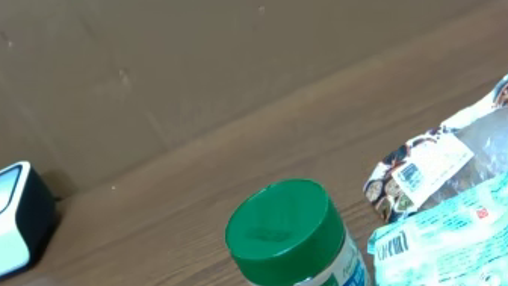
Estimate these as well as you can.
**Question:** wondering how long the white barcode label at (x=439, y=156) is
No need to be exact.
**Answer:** 5 centimeters.

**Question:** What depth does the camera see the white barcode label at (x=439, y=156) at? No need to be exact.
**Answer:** 33 centimeters.

